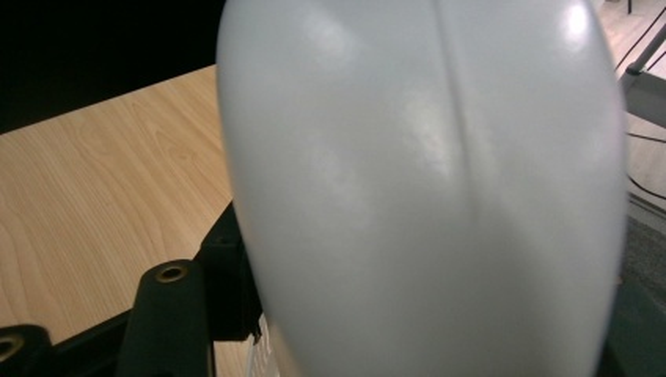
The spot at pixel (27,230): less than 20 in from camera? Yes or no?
yes

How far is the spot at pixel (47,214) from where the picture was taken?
13 in

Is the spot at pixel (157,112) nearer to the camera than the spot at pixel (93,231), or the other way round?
the spot at pixel (93,231)

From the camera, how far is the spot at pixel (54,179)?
14 in

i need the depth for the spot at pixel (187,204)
14 in

